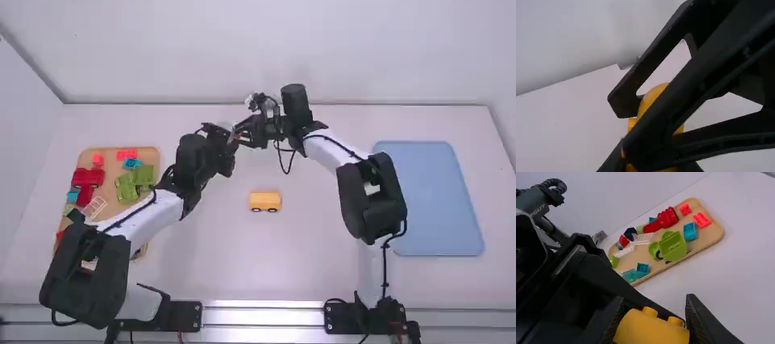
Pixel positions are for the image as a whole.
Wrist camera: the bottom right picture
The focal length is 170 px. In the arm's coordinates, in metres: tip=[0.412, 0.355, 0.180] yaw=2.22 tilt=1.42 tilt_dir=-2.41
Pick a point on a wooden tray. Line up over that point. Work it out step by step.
Wooden tray: pixel (710, 234)
Going straight down, the gripper lands at: (668, 316)
Offset right in the picture ~ 0.040 m
Offset up in the picture ~ 0.307 m
Picture right, in the arm's axes = (cos(yaw), sin(yaw)) = (cos(2.22), sin(2.22)) = (-0.605, 0.797)
Picture up, in the arm's axes = (-sin(yaw), cos(yaw)) = (-0.797, -0.605)
Move = offset right * picture right + offset up * picture up = 0.040 * (-0.605, 0.797) + 0.307 * (-0.797, -0.605) = (-0.269, -0.154) m
Goal = tip + move = (0.412, 0.355) + (-0.269, -0.154) = (0.143, 0.201) m
Distance to move = sqrt((-0.269)**2 + (-0.154)**2) = 0.310 m
Lined up already (within 0.02 m)? 0.310 >= 0.02, so no
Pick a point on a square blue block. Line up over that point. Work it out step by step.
Square blue block: pixel (690, 232)
Going straight down, the gripper lands at: (668, 316)
Offset right in the picture ~ -0.002 m
Offset up in the picture ~ 0.324 m
Picture right, in the arm's axes = (cos(yaw), sin(yaw)) = (cos(2.22), sin(2.22)) = (-0.605, 0.797)
Picture up, in the arm's axes = (-sin(yaw), cos(yaw)) = (-0.797, -0.605)
Move = offset right * picture right + offset up * picture up = -0.002 * (-0.605, 0.797) + 0.324 * (-0.797, -0.605) = (-0.257, -0.198) m
Goal = tip + move = (0.412, 0.355) + (-0.257, -0.198) = (0.155, 0.157) m
Distance to move = sqrt((-0.257)**2 + (-0.198)**2) = 0.324 m
Lined up already (within 0.02 m)? 0.324 >= 0.02, so no
